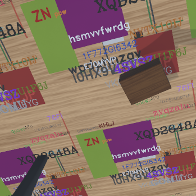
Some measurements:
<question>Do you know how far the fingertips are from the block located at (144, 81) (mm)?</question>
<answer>Roughly 105 mm.</answer>
